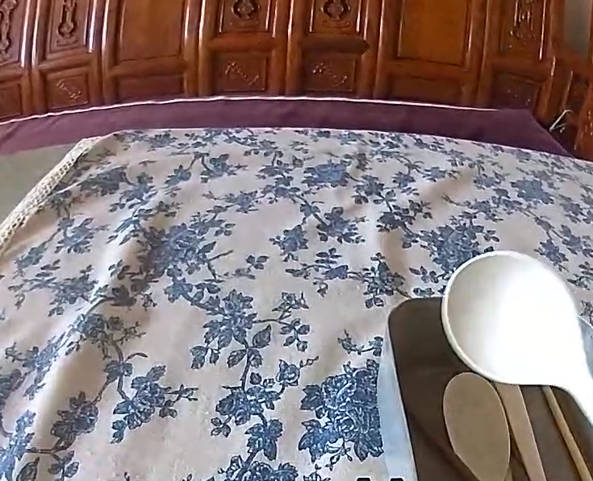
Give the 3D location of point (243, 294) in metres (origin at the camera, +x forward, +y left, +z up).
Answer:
(0.343, 0.037, -0.037)

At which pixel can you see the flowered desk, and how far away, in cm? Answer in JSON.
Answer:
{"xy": [156, 323], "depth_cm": 32.0}

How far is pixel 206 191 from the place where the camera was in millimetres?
486

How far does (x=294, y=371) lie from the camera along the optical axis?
281mm

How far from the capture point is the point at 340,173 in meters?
0.52

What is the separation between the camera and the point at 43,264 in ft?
1.27

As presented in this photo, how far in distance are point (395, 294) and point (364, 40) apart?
1020 millimetres

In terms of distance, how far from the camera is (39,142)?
1.02m

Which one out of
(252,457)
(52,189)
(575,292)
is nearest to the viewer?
(252,457)

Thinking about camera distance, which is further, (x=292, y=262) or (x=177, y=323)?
(x=292, y=262)

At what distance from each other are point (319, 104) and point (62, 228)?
2.656 feet

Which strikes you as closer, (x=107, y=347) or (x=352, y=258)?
(x=107, y=347)

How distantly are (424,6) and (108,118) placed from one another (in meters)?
0.81

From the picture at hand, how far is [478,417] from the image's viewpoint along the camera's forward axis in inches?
8.95

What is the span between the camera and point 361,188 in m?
0.49

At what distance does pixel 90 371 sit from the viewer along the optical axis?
279 mm

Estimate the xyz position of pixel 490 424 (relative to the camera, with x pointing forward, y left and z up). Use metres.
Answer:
(0.225, -0.098, -0.091)

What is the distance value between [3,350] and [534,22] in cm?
135.9
